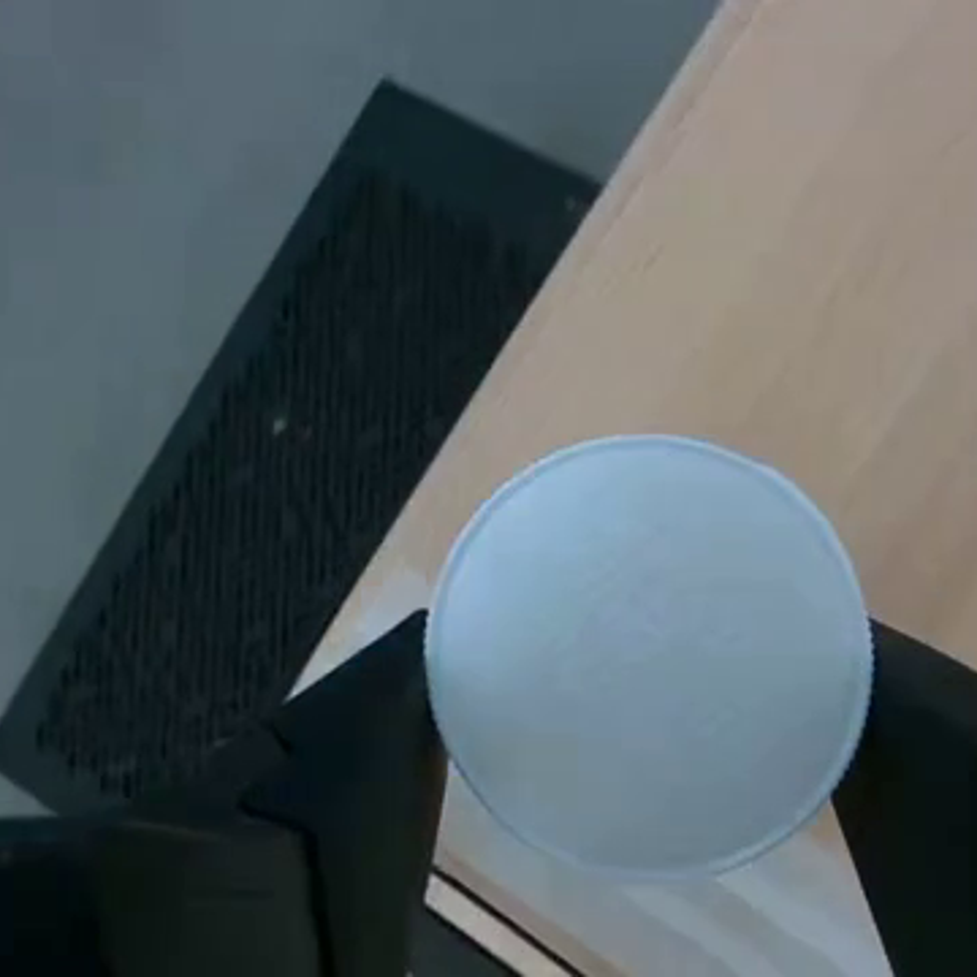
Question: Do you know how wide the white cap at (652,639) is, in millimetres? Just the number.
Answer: 43

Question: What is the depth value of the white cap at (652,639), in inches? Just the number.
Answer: 3.4

